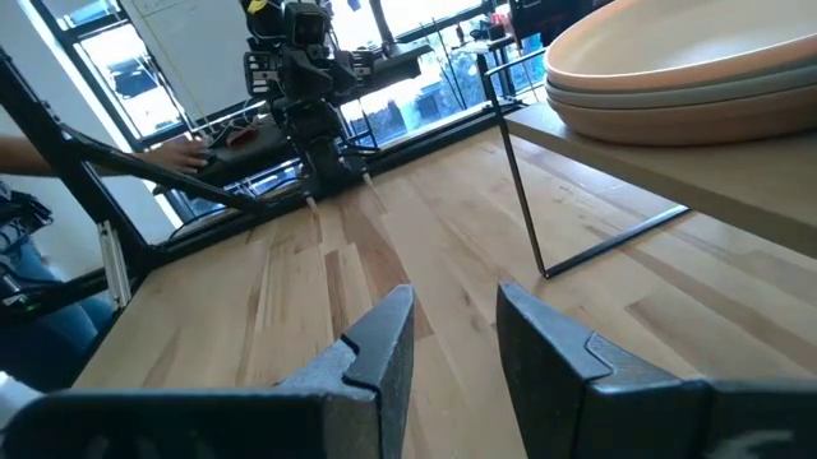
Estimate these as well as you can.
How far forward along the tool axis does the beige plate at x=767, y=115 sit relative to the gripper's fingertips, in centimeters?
Roughly 7 cm.

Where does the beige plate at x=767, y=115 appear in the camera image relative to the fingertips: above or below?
The beige plate at x=767, y=115 appears above the fingertips in the camera image.

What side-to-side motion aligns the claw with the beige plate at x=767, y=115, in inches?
Something like 5 in right.

